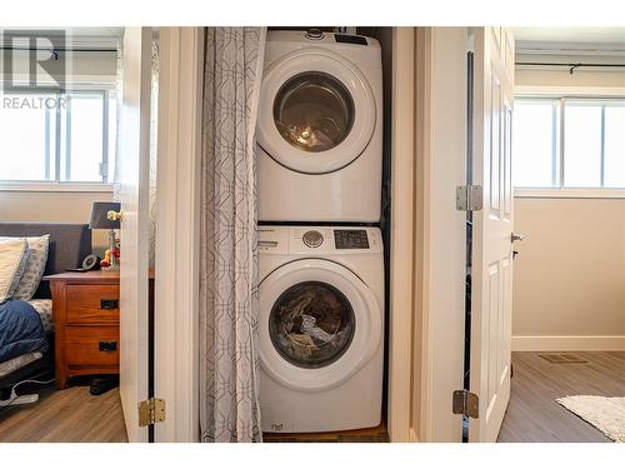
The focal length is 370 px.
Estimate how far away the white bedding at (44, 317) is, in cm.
211.1
